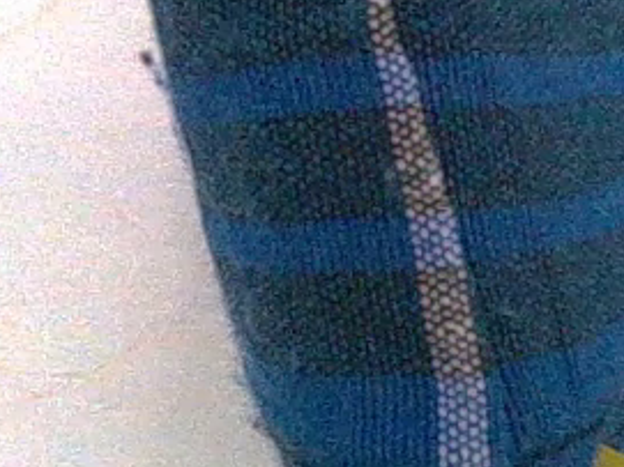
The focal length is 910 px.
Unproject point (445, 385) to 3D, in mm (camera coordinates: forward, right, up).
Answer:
(54, 8, -9)

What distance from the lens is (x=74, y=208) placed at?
0.692 feet

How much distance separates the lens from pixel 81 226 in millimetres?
212

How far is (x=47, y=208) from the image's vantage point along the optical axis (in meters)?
0.211

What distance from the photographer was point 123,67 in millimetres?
205

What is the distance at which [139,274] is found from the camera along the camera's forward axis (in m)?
0.214

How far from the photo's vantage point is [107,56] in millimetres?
204

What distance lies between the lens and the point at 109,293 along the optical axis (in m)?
0.215

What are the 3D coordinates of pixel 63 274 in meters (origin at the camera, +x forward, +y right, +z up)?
(0.214, -0.054, -0.009)

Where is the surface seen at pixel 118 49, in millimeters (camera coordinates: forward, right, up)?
(204, -41, 40)

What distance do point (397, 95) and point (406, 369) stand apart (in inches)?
0.63

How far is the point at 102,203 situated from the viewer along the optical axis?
211 millimetres

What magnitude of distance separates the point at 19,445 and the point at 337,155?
0.189m

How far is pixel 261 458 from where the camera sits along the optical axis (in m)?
0.224
